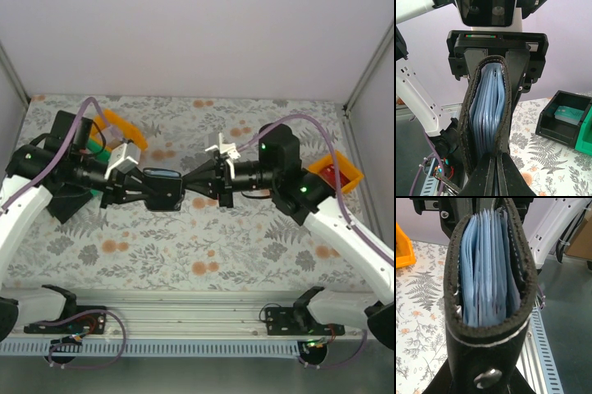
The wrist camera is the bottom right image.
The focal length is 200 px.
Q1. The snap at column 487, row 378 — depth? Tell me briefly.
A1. Around 0.058 metres.

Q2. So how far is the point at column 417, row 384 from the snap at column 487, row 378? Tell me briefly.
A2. About 0.390 metres apart.

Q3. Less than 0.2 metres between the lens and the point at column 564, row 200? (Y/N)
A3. N

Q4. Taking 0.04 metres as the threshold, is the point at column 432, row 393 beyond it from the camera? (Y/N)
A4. Y

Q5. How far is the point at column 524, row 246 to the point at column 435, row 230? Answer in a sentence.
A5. It's about 0.775 metres.

